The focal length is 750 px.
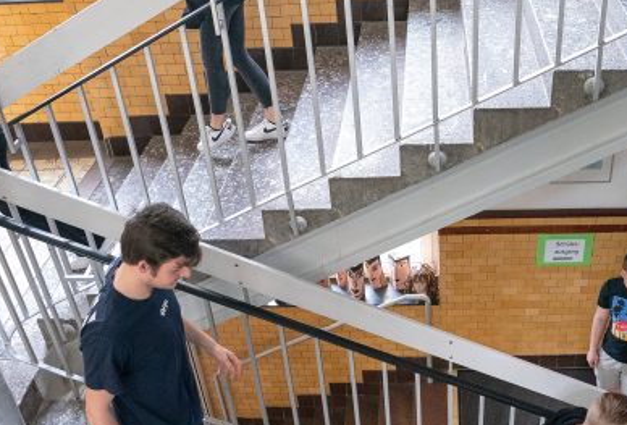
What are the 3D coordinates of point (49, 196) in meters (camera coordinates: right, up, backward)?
(-0.92, 0.04, -3.01)

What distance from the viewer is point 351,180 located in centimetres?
283

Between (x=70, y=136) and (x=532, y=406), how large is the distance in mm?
4046

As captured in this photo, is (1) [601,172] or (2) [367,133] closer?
(2) [367,133]

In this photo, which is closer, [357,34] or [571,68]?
[571,68]

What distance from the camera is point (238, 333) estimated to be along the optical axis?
5301 mm

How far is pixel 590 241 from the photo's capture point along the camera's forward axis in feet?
15.3

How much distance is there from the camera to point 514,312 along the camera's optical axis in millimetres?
5039

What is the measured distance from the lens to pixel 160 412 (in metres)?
2.35

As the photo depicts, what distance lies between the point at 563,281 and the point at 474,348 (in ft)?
7.84

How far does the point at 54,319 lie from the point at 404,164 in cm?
151

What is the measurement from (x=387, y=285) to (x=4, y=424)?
276 centimetres

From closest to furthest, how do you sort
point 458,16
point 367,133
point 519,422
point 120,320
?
point 120,320
point 367,133
point 458,16
point 519,422

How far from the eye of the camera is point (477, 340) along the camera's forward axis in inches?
206

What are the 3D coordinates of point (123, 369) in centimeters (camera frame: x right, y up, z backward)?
(-52, -45, -226)

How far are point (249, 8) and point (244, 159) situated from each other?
5.82 feet

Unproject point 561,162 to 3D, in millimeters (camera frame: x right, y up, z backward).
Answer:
(931, 191, -2720)

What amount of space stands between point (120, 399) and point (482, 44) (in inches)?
79.5

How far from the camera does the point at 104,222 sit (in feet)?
9.76

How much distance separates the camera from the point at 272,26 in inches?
176

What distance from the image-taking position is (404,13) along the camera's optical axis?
4242 millimetres

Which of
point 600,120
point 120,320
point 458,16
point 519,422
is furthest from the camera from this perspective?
point 519,422
